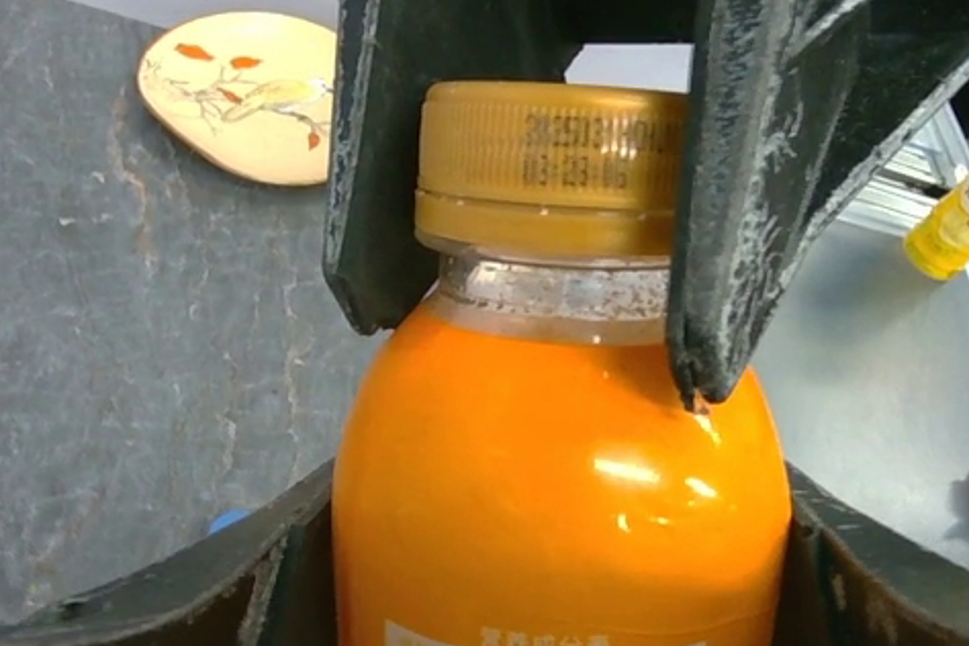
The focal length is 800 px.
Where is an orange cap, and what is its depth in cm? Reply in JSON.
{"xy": [542, 170], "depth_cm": 8.5}
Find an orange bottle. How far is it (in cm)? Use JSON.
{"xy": [561, 540], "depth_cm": 8.2}
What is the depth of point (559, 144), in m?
0.084
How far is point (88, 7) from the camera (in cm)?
66.4
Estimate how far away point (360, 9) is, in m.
0.099
